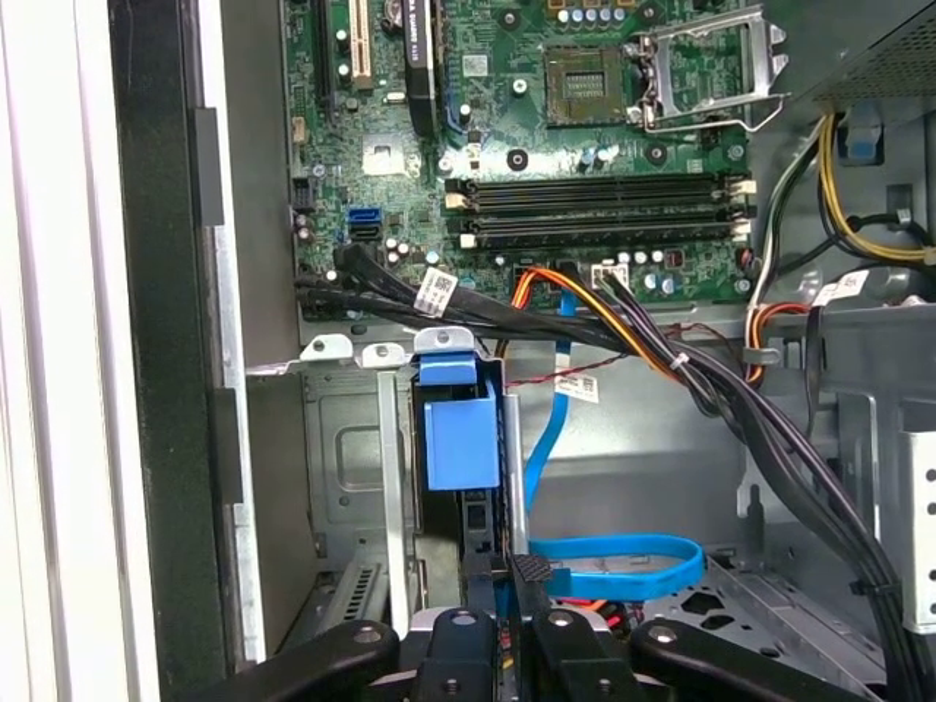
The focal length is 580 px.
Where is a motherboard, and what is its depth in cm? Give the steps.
Position in the image: (473, 139)
Edge pixels: (290, 152), (746, 152)
Apparent span = 746 - 290 = 456 px
Actual span ≈ 24.5 cm
Depth = focal length · actual span / apparent span = 580 · 24.5 / 456 = 31.2 cm
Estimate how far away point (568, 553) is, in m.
0.219
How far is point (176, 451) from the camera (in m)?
0.153
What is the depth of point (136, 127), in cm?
15.0
